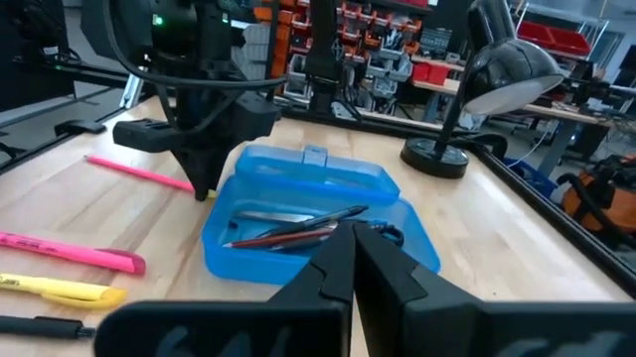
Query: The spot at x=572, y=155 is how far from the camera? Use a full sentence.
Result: Relative to the camera, the spot at x=572, y=155 sits at a depth of 3545 millimetres.
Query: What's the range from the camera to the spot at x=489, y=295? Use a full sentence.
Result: The spot at x=489, y=295 is at a depth of 322 millimetres.
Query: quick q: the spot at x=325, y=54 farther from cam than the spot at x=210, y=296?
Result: Yes.
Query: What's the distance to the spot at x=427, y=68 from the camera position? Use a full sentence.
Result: The spot at x=427, y=68 has a depth from the camera of 2260 millimetres.
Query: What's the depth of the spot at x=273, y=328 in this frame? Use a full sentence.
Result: From the look of it, the spot at x=273, y=328 is 34 millimetres from the camera.
